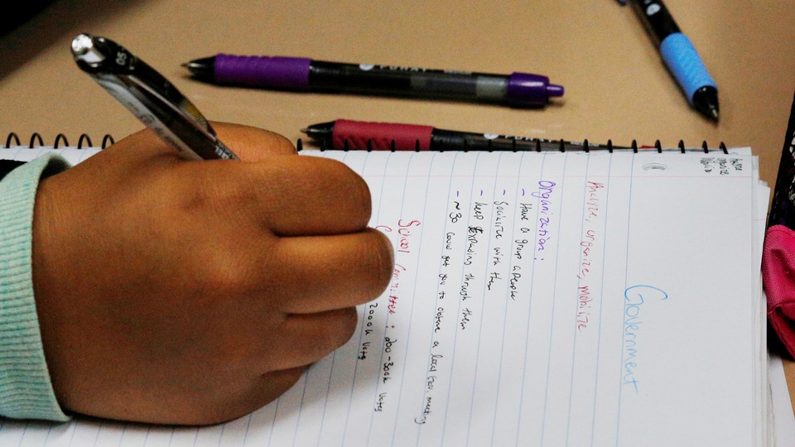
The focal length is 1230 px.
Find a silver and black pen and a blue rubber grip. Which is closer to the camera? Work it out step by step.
Silver and black pen: at (148, 97), depth: about 32.5 cm
Blue rubber grip: at (685, 64), depth: about 47.3 cm
Depths: 32.5 < 47.3
Closer to the camera: silver and black pen
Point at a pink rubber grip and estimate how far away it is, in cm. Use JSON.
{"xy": [380, 136], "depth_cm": 45.6}
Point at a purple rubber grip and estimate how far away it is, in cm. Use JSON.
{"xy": [263, 71], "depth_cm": 49.2}
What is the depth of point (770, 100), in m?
0.468
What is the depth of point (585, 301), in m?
0.374
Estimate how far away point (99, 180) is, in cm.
35.2
